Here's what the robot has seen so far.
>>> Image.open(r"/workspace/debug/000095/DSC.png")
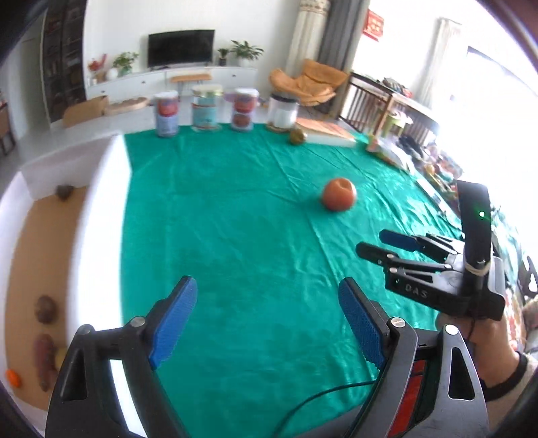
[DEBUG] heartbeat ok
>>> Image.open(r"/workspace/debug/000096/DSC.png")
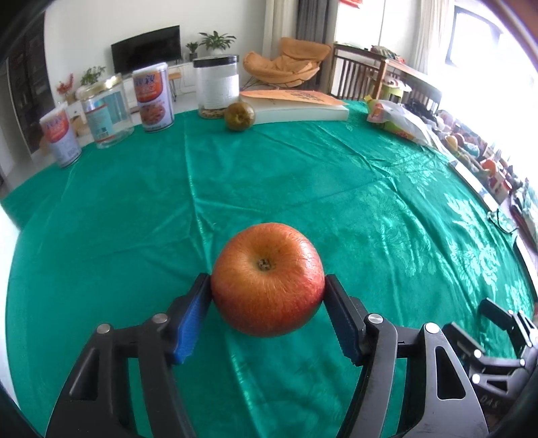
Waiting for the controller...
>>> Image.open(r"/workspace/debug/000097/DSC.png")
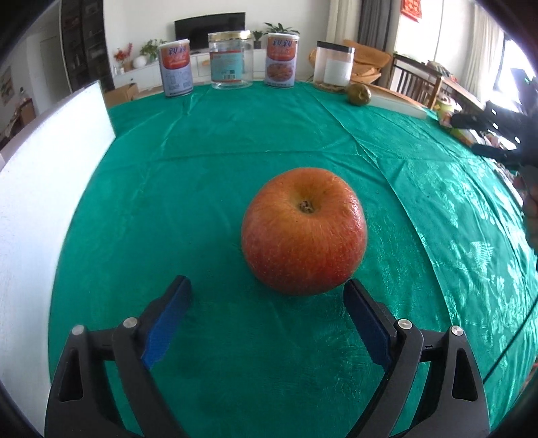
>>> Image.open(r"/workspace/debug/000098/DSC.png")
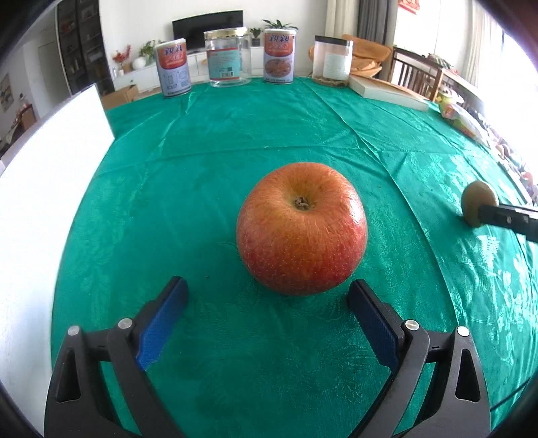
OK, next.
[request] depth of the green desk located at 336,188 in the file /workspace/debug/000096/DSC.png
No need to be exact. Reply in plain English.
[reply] Maybe 23 cm.
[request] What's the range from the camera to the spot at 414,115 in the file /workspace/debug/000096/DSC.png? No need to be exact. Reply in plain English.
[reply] About 35 cm.
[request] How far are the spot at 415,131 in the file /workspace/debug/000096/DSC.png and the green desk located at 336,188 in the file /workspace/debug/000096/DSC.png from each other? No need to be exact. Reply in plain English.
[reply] Around 30 cm.
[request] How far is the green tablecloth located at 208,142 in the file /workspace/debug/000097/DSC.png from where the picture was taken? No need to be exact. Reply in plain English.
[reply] I'd say 21 cm.
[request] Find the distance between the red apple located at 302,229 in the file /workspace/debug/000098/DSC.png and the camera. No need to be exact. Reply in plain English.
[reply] Roughly 8 cm from the viewpoint.
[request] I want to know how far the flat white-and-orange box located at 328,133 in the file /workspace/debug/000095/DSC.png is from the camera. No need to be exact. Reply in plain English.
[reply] That's 58 cm.
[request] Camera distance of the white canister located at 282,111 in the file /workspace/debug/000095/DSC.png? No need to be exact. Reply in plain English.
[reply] The camera is 53 cm from the white canister located at 282,111 in the file /workspace/debug/000095/DSC.png.
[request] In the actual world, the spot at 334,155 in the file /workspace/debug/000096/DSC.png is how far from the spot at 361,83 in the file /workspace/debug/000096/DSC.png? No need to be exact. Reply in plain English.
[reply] approx 195 cm
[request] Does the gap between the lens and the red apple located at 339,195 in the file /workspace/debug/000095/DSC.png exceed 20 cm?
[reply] yes
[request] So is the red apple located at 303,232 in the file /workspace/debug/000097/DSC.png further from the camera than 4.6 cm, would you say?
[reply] yes
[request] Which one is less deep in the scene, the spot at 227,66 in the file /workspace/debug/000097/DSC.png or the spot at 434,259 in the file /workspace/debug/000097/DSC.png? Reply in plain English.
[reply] Pretty sure it's the spot at 434,259 in the file /workspace/debug/000097/DSC.png.
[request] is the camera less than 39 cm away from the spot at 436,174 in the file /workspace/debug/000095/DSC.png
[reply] no
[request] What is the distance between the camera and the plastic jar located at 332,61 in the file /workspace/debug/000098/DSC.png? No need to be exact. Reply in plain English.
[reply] Approximately 31 cm.
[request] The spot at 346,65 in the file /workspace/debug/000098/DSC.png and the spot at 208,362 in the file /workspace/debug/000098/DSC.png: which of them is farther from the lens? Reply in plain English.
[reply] The spot at 346,65 in the file /workspace/debug/000098/DSC.png, I'd say.
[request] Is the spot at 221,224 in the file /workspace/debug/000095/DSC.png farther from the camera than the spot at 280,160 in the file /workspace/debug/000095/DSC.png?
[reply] no
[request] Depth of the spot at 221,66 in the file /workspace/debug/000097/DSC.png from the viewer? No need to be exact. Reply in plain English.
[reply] Its depth is about 31 cm.
